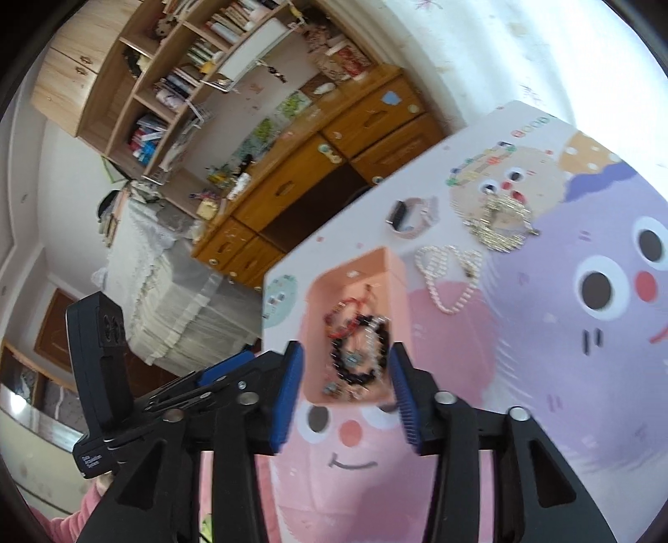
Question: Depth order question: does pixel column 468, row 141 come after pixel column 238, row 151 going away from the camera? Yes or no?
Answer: No

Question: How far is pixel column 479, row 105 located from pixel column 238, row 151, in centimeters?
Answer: Around 128.5 cm

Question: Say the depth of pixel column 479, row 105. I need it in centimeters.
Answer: Around 38.4 cm

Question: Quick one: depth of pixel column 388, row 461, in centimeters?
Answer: Around 23.0 cm

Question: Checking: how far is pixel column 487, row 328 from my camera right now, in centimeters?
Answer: Around 23.0 cm

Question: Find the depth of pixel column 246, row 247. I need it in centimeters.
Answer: Around 111.3 cm

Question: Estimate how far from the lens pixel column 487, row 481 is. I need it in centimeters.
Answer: Around 15.8 cm

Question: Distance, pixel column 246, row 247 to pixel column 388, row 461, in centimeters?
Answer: Around 108.2 cm

